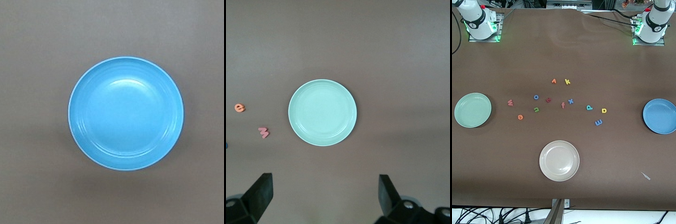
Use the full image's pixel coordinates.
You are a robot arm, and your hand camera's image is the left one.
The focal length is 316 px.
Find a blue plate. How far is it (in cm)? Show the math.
Location: (125, 112)
Edge pixels: (67, 114), (183, 114)
Apparent span = 183 - 67 = 116 px
Actual span ≈ 19.8 cm
Distance from the camera = focal length · actual span / apparent span = 316 · 19.8 / 116 = 53.9 cm
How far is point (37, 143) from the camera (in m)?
0.571
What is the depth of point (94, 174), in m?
0.583
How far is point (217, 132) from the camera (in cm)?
57.1
